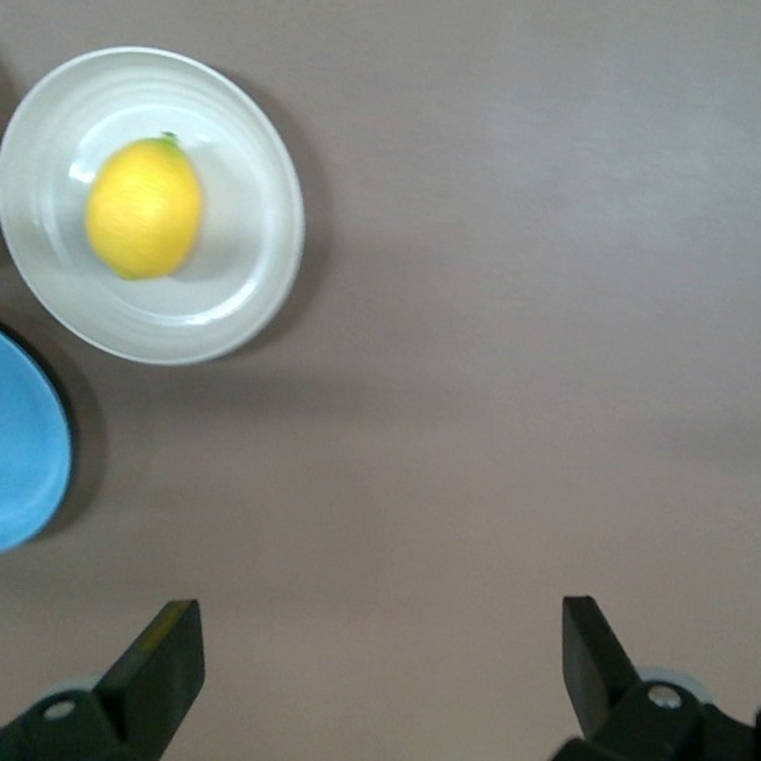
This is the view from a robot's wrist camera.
[request] Let's figure out how wide the lemon at column 146, row 208 is. Answer in millimetres. Use a full sentence.
[reply] The estimated width of the lemon at column 146, row 208 is 64mm.
